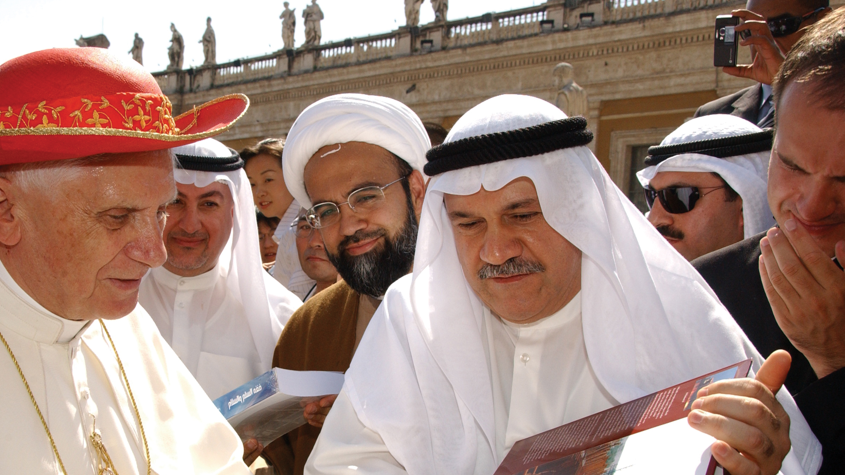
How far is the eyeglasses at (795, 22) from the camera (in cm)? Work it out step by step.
Edge pixels: (766, 21), (827, 8)
Physical size ~ 12.1 cm
Size in the image = sqrt((827 - 766)**2 + (21 - 8)**2) = 62 px
Focal length ~ 970 px
Depth = focal length * physical size / size in the image = 970 * 12.1 / 62 = 189.3 cm
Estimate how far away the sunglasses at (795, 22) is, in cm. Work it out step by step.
Edge pixels: (766, 21), (827, 8)
Physical size ~ 12.2 cm
Size in the image = sqrt((827 - 766)**2 + (21 - 8)**2) = 62 px
Depth = focal length * physical size / size in the image = 970 * 12.2 / 62 = 190.9 cm
